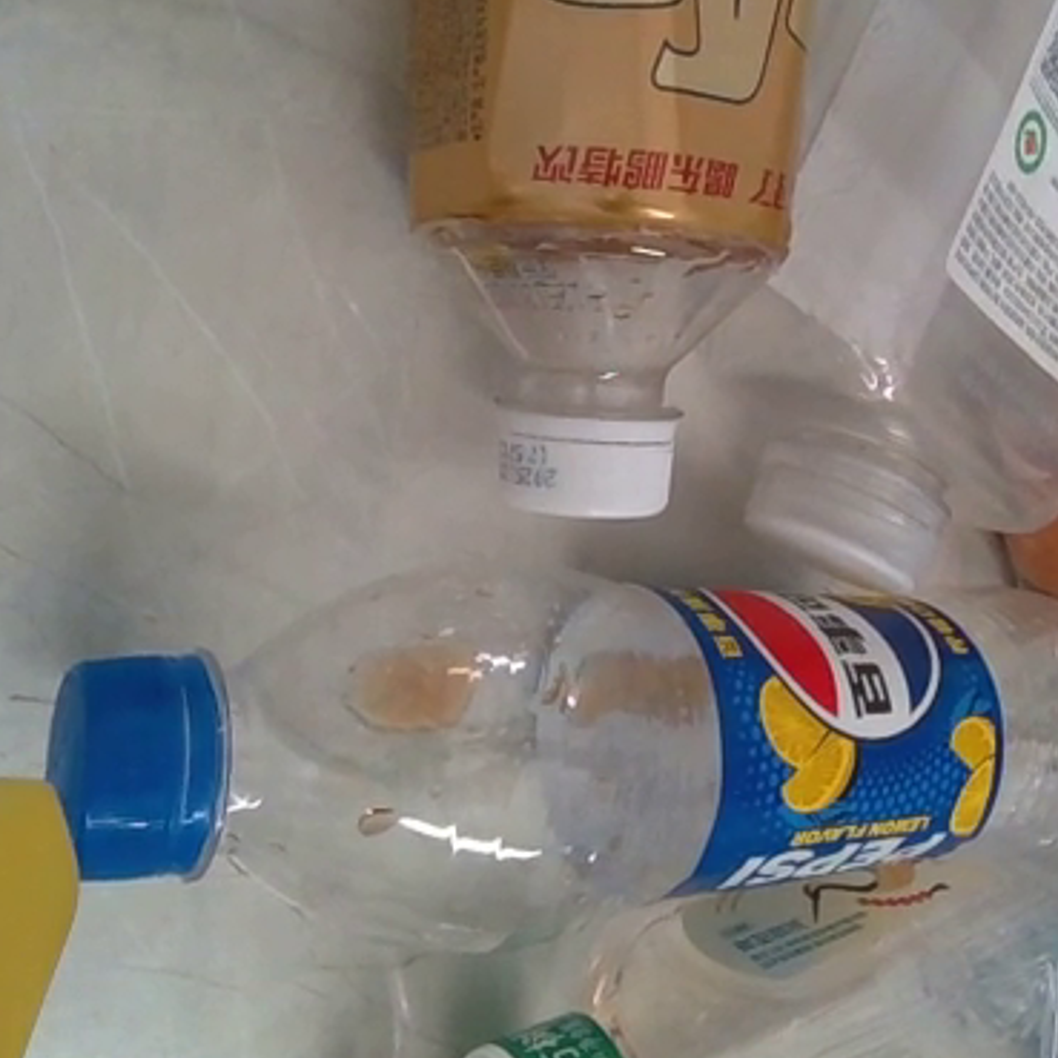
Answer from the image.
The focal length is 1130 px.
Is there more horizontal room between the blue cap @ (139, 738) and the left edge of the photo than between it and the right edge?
No.

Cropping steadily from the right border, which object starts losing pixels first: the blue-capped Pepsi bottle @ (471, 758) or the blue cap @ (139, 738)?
The blue-capped Pepsi bottle.

